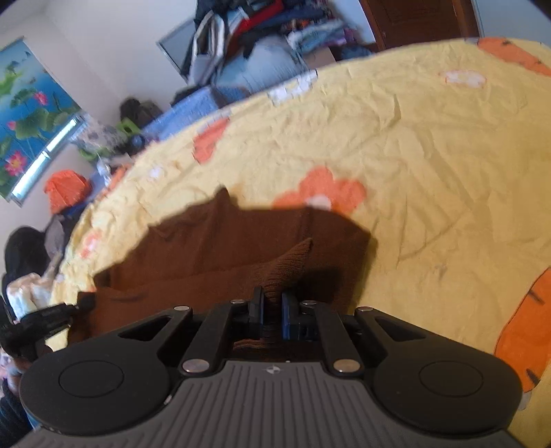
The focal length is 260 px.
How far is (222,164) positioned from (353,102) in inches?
8.29

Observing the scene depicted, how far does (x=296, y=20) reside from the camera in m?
1.257

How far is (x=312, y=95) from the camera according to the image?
36.5 cm

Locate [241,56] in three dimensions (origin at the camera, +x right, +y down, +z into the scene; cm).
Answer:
(-21.5, -117.3, 141.3)

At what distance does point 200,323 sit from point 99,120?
301.2 centimetres

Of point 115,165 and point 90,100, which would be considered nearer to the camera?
point 115,165

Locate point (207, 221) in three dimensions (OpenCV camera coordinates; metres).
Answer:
(-0.077, -0.014, 0.292)

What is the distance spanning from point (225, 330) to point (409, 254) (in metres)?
0.142

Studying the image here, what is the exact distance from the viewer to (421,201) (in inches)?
7.05

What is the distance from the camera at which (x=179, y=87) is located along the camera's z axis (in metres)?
2.217

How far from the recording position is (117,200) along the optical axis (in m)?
0.583

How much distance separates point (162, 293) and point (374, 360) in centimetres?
23.4

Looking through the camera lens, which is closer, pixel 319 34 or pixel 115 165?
pixel 115 165

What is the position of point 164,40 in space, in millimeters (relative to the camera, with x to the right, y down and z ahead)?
(-1018, -1782, 1733)

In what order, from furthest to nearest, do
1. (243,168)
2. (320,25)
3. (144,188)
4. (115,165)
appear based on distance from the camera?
(320,25) → (115,165) → (144,188) → (243,168)

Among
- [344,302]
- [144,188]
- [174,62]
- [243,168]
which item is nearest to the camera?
[344,302]

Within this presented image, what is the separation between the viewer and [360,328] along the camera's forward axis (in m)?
0.080

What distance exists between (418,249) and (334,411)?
0.495 ft

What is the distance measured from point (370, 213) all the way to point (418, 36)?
2.252 meters

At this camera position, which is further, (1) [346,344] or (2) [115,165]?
(2) [115,165]

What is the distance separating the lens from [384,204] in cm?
19.7

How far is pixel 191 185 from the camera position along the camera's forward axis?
0.389m

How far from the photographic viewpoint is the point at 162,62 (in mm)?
1991
